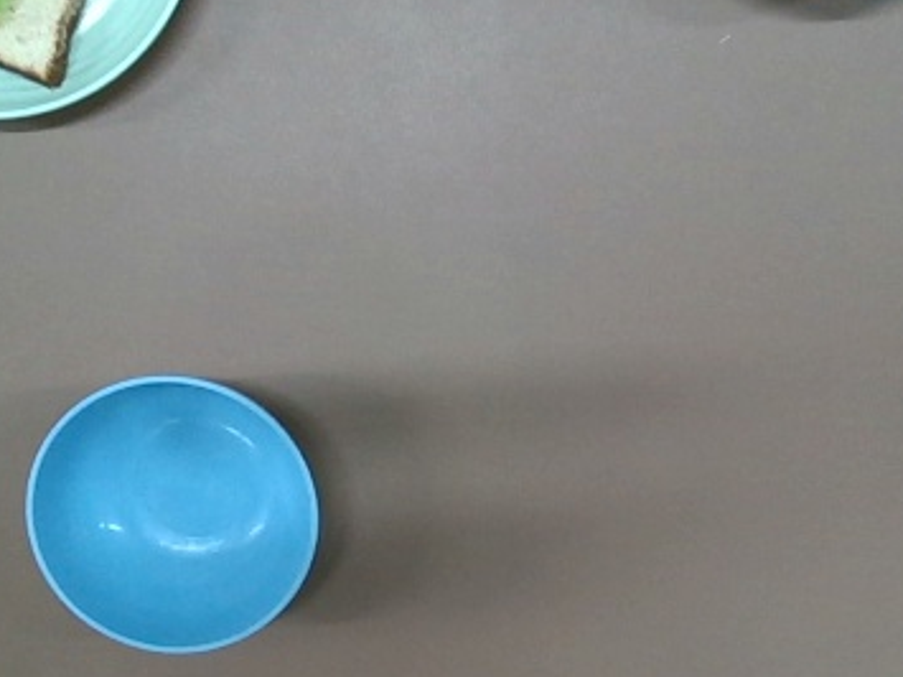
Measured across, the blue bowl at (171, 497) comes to 13.4 centimetres.
